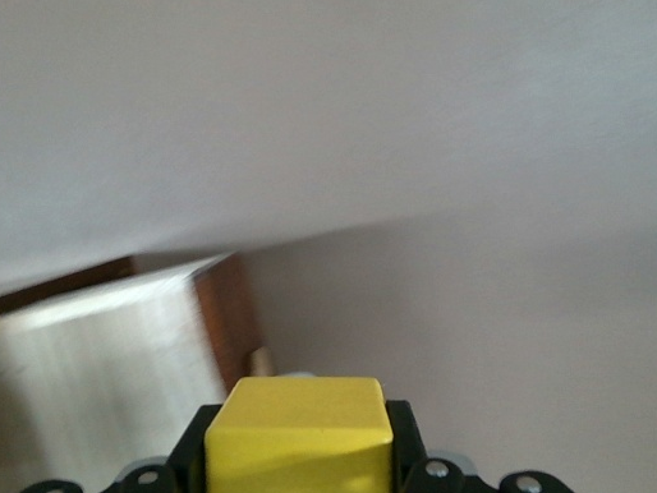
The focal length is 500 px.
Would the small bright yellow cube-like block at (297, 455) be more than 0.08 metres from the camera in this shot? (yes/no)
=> Yes.
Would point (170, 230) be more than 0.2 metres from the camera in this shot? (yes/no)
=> Yes.
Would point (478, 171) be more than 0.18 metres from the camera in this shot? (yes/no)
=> Yes.
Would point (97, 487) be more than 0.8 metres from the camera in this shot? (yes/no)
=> No.
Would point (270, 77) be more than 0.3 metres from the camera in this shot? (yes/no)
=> Yes.
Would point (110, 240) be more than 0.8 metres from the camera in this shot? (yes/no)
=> No.
